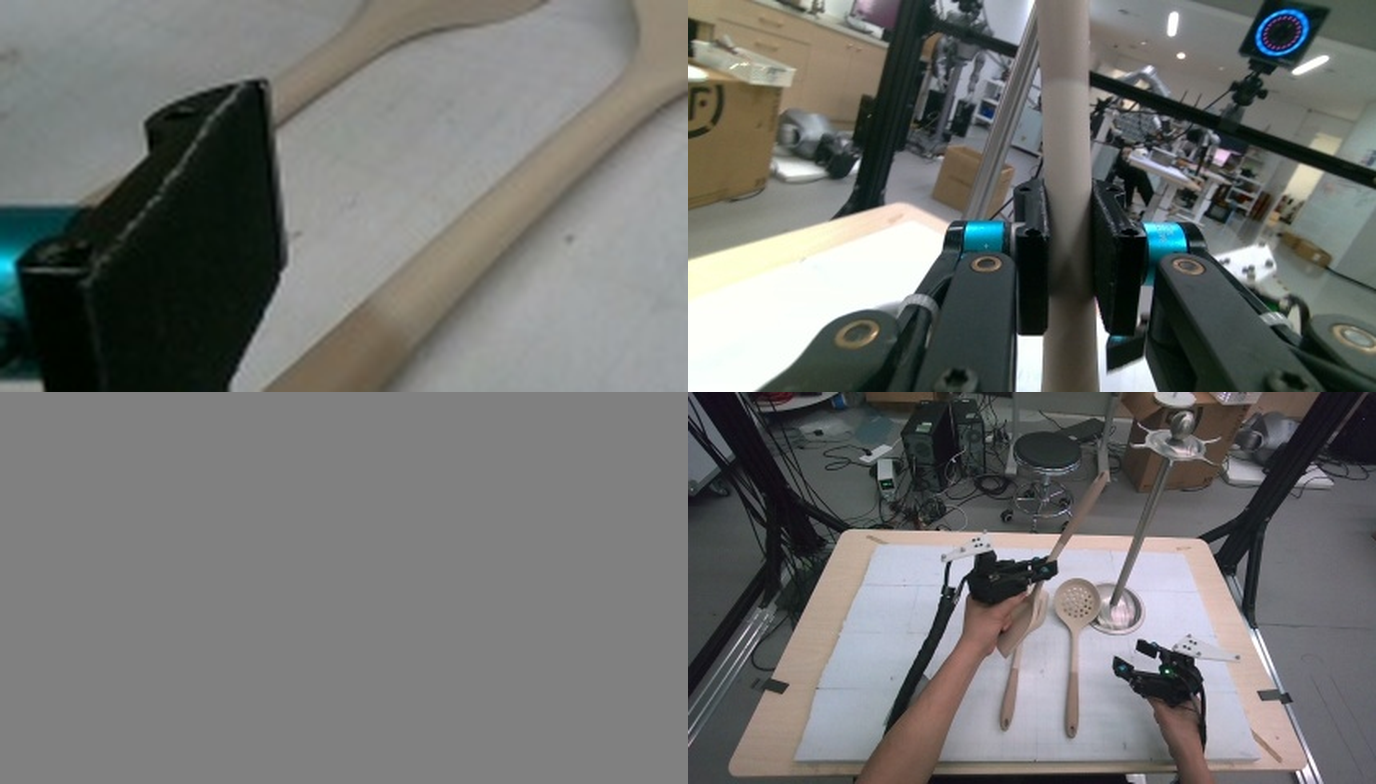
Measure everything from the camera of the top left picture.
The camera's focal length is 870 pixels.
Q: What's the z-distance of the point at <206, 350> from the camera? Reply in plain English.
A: Around 8.8cm.
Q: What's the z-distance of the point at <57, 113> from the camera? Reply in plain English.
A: Around 37.2cm.
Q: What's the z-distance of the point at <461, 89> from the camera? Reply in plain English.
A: Around 27.1cm.
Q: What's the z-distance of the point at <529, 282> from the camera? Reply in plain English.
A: Around 20.7cm.
